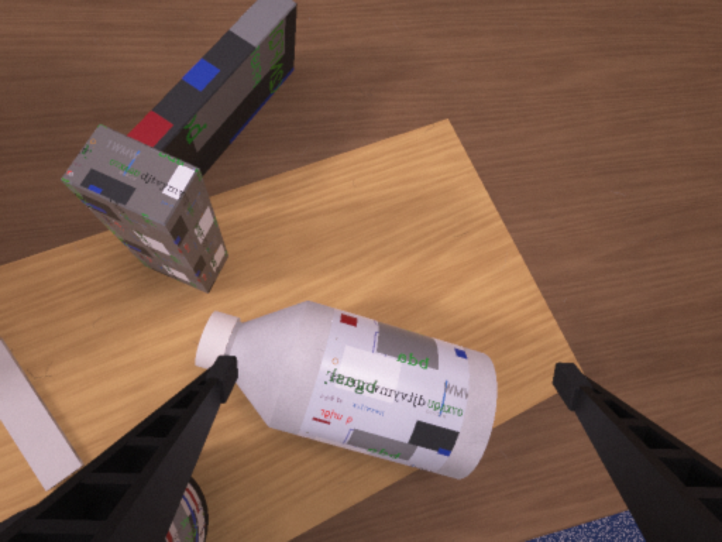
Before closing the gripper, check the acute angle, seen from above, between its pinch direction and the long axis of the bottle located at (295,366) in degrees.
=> About 14°.
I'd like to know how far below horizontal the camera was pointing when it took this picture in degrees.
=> About 72°.
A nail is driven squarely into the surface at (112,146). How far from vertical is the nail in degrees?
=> About 0°.
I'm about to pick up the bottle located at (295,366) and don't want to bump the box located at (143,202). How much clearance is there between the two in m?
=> About 0.019 m.
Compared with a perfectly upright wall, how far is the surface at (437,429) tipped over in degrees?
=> About 66°.
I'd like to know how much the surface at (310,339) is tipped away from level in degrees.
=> About 18°.
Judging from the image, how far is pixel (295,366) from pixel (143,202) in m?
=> About 0.097 m.
